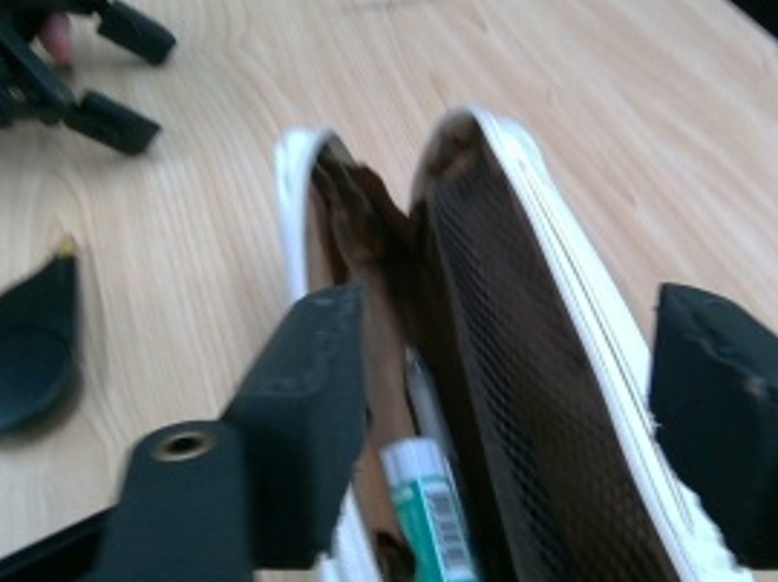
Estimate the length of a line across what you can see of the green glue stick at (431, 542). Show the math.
Actual span ≈ 1.7 cm
Edge pixels: (414, 547), (464, 533)
Apparent span = √((464 − 414)² + (547 − 533)²) = 52 px
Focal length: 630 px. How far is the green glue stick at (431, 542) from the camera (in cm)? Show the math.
Depth = focal length × actual span ÷ apparent span = 630 × 1.7 ÷ 52 = 20.6 cm
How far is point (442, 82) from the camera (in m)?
0.392
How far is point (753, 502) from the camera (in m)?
0.074
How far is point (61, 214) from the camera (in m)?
0.312
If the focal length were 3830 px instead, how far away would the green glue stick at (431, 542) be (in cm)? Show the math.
Depth = focal length × actual span ÷ apparent span = 3830 × 1.7 ÷ 52 = 125.2 cm
